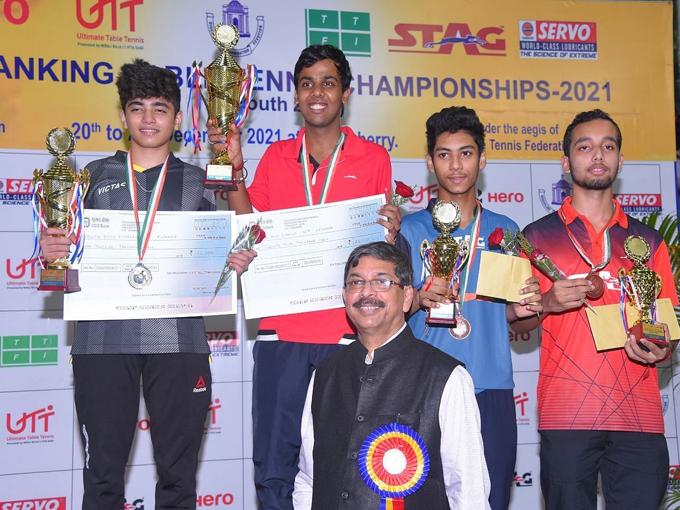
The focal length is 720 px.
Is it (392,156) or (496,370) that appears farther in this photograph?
(392,156)

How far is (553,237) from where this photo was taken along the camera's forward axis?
3.14 meters

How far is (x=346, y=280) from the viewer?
8.19 ft

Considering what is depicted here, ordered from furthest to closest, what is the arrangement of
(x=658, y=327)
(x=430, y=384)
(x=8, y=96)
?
1. (x=8, y=96)
2. (x=658, y=327)
3. (x=430, y=384)

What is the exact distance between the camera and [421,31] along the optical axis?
5024mm

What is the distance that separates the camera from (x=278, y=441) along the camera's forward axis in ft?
10.0

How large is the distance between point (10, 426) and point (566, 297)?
3.36 metres

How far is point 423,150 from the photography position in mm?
4981

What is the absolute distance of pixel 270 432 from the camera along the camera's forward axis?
3061 millimetres

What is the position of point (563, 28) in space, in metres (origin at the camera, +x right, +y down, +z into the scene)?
(1.62, -1.64, 5.19)

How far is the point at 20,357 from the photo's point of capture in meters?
4.42

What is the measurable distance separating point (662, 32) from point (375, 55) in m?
2.18

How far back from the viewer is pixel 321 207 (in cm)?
321

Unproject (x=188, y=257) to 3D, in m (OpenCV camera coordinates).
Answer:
(-0.66, 0.01, 3.14)

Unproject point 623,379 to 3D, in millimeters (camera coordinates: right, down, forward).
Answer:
(1170, 513, 2959)

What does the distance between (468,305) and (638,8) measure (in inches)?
133

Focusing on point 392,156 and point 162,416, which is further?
point 392,156

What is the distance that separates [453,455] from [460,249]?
101 centimetres

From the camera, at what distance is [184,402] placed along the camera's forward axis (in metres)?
2.99

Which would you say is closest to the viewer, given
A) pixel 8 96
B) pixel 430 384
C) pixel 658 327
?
pixel 430 384

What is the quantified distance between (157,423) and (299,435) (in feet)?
1.95

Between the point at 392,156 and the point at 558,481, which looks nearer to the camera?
the point at 558,481

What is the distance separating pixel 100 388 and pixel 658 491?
7.52ft
